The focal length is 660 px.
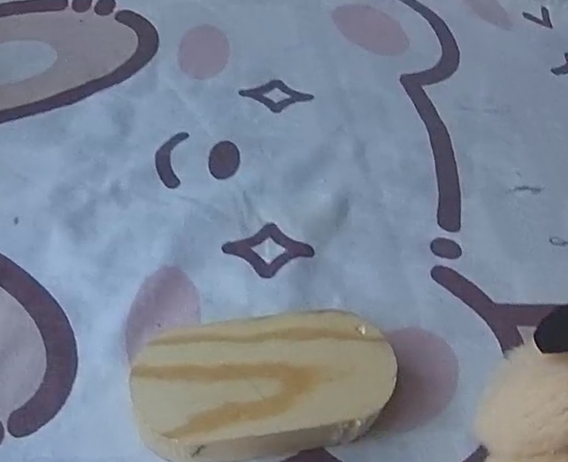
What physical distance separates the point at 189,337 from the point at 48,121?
0.15 m

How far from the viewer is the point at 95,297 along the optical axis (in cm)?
25.4

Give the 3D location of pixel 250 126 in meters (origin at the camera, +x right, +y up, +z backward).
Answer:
(-0.016, 0.052, -0.327)

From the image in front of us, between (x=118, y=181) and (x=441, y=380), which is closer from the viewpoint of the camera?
(x=441, y=380)

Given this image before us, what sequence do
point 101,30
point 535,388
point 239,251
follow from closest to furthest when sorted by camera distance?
point 535,388, point 239,251, point 101,30

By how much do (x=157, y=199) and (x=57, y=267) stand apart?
0.05 meters

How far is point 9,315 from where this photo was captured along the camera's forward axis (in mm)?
245

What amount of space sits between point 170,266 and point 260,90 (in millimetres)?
122

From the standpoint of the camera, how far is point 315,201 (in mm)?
301

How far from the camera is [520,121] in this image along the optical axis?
0.37 m

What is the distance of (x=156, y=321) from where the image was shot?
25.1cm

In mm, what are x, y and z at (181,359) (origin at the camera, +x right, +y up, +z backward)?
(-35, -44, -221)

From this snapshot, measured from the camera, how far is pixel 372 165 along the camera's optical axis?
32.2cm

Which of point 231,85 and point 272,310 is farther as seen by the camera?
point 231,85

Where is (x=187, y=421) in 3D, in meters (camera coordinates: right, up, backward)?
(-0.031, -0.062, -0.208)

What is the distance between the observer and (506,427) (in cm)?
20.9

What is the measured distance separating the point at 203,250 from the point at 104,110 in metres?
0.10

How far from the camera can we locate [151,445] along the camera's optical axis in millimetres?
216

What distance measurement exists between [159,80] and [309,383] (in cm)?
19.2

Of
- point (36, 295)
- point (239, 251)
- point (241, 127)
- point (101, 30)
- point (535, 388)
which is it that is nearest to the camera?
point (535, 388)

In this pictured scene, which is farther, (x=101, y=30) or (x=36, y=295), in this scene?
(x=101, y=30)

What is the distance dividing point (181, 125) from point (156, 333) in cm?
11.7

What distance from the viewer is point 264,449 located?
0.22 metres
